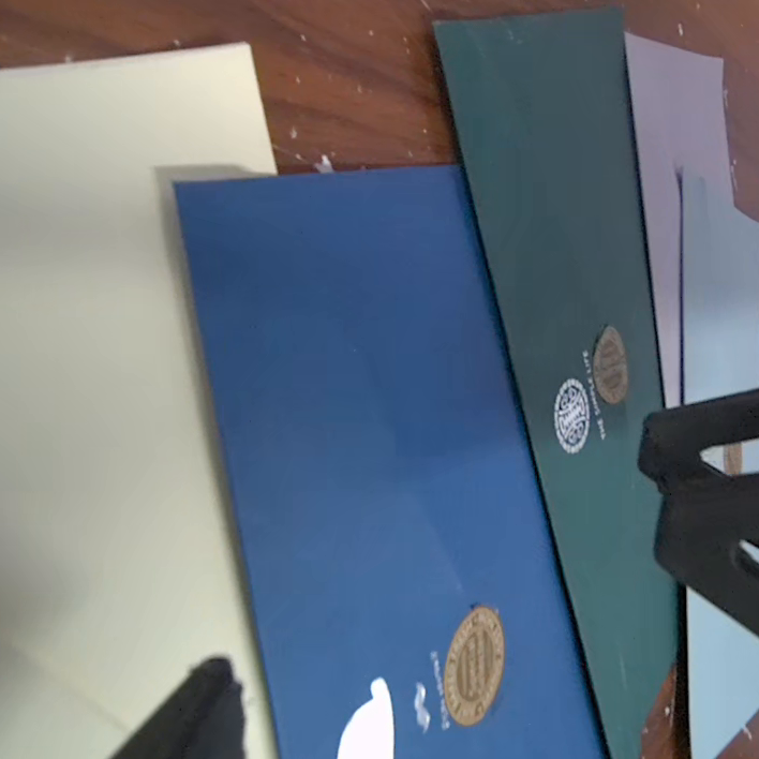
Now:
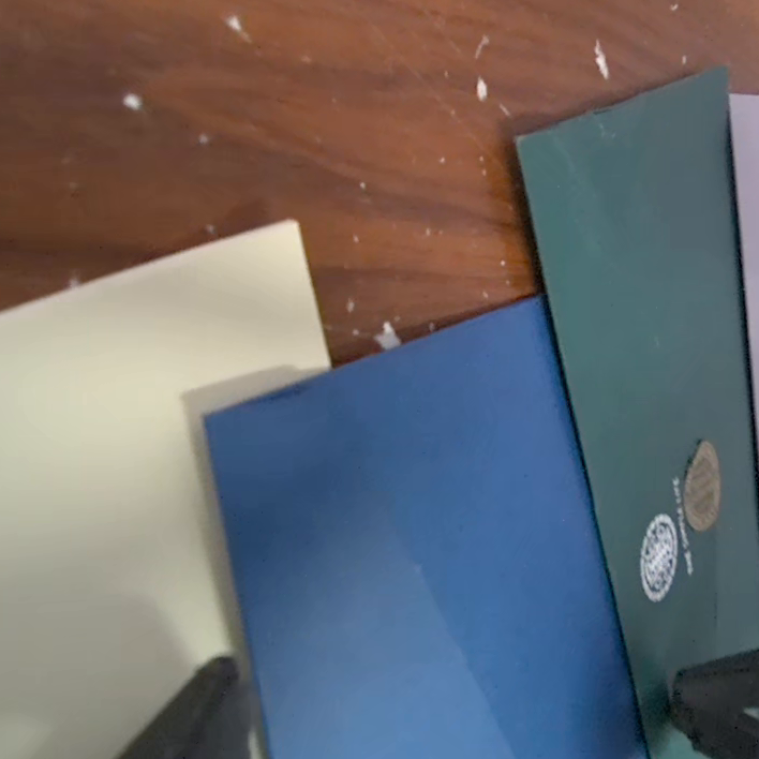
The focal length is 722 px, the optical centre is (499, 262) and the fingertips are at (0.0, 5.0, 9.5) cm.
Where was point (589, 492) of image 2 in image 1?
[505, 341]
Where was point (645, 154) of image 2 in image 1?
[549, 63]
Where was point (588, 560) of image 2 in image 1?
[504, 398]
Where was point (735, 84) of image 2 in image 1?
[631, 25]
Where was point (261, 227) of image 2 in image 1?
[218, 46]
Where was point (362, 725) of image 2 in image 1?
[308, 475]
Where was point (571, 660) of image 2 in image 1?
[491, 478]
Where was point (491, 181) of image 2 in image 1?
[414, 60]
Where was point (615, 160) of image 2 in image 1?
[522, 62]
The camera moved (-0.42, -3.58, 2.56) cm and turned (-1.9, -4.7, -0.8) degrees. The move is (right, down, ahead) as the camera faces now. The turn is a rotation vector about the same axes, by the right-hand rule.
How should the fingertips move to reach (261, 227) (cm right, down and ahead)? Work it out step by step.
In image 1: (218, 46)
Lens distortion: small
Without the rotation = (218, 46) rotated by (1.9, 4.7, 0.8) degrees = (285, 23)
Parallax in y = 23 - 227 = -204 px
Pixels from centre = 23 - 262 = -239 px
Depth = (focal length · move down - pixels from centre · move ahead) / parallax = (722 · (-3.58) - (-239) · 2.56) / (-204) = (-2584.76 - (-611.84)) / (-204) = -1972.92 / (-204) = 9.7 cm
Right of the camera = (x - centre x) · depth / focal length = (261 - 499) · 9.7 / 722 = -3.2 cm
Down from the camera = (y - centre y) · depth / focal length = (227 - 262) · 9.7 / 722 = -0.5 cm
Offset = (right, down, depth) - fingertips = (-3.2, -0.5, 9.7) - (0.0, 5.0, 9.5) = (-3.2, -5.5, 0.2) cm
Would the fingertips close on that exact spot? no
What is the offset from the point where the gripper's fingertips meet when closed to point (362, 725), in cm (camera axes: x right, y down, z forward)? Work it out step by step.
In image 1: (308, 475)
Lens distortion: small
Without the rotation = (308, 475) rotated by (1.9, 4.7, 0.8) degrees = (369, 443)
Parallax in y = 443 - 725 = -282 px
Pixels from centre = 443 - 262 = 181 px
Depth = (focal length · move down - pixels from centre · move ahead) / parallax = (722 · (-3.58) - 181 · 2.56) / (-282) = (-2584.76 - 463.36) / (-282) = -3048.12 / (-282) = 10.8 cm
Right of the camera ≈ -2.0 cm
Down from the camera ≈ 6.4 cm
Offset = (right, down, depth) - fingertips = (-2.0, 6.4, 10.8) - (0.0, 5.0, 9.5) = (-2.0, 1.4, 1.3) cm
Would the fingertips close on that exact spot? no
